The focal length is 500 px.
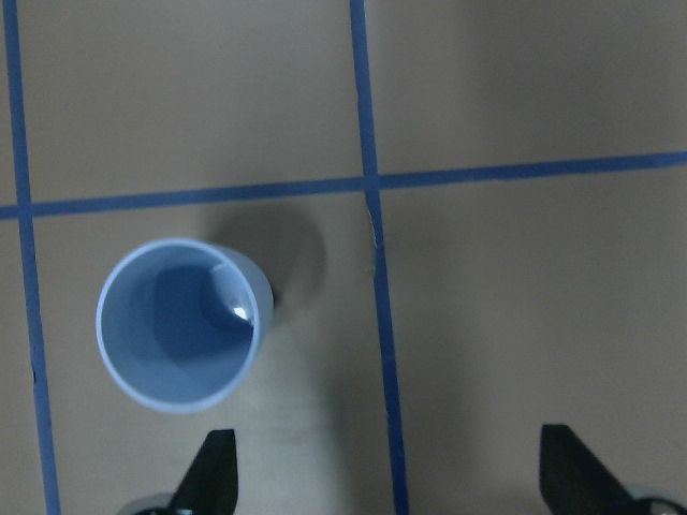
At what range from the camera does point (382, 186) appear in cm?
33.7

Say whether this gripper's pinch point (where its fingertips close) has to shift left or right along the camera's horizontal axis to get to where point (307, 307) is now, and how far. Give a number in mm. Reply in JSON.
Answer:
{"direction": "left", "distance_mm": 39}

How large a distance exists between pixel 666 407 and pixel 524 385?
0.320ft

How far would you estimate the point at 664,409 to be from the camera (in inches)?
13.27

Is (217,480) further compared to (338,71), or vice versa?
(338,71)

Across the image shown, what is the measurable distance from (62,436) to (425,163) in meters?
0.313

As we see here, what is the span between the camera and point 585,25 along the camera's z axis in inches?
13.02

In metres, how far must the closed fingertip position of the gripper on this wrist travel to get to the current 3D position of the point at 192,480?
0.065

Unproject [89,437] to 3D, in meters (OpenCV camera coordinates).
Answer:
(-0.178, 0.123, 0.345)

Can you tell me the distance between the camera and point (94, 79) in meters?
0.337

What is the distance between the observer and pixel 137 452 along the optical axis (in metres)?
0.344

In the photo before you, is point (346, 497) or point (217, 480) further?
point (346, 497)

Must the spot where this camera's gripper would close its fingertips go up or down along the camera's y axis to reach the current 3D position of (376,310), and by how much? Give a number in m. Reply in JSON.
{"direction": "up", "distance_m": 0.023}

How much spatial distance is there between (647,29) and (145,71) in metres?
0.338

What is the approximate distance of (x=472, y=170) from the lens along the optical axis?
1.101 feet

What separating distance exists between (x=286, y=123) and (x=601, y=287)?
0.240 m

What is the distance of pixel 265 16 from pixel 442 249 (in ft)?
0.645

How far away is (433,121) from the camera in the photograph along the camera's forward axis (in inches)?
13.19

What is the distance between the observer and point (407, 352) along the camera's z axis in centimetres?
33.9

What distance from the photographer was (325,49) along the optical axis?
334 millimetres

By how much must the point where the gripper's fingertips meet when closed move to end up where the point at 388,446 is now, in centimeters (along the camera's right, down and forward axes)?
(1.6, 7.1, 18.1)

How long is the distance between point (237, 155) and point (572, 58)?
23.4 cm

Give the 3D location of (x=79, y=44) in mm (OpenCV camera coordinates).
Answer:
(-181, -146, 336)

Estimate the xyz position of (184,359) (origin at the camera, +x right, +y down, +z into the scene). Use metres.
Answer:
(-0.095, 0.059, 0.292)
